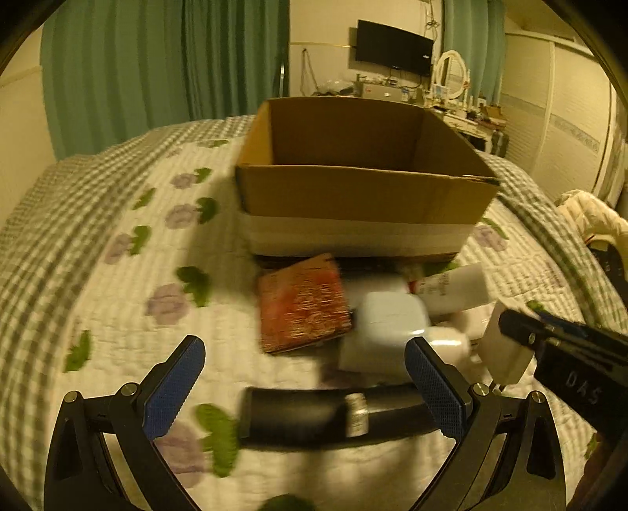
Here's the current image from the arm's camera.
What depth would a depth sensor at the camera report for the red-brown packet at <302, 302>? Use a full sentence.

The red-brown packet at <302, 302> has a depth from the camera of 0.175 meters.

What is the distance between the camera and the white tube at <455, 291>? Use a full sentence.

From where the picture was taken, the white tube at <455, 291> is about 0.160 meters away.

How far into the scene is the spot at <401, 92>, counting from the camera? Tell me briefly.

The scene depth at the spot at <401, 92> is 1.414 meters.

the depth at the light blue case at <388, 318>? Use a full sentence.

The light blue case at <388, 318> has a depth from the camera of 0.143 meters.

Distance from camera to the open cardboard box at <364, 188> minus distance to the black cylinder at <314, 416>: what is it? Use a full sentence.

Relative to the black cylinder at <314, 416>, the open cardboard box at <364, 188> is further back by 0.026 meters.

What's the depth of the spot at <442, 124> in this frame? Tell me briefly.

The spot at <442, 124> sits 0.222 meters from the camera.

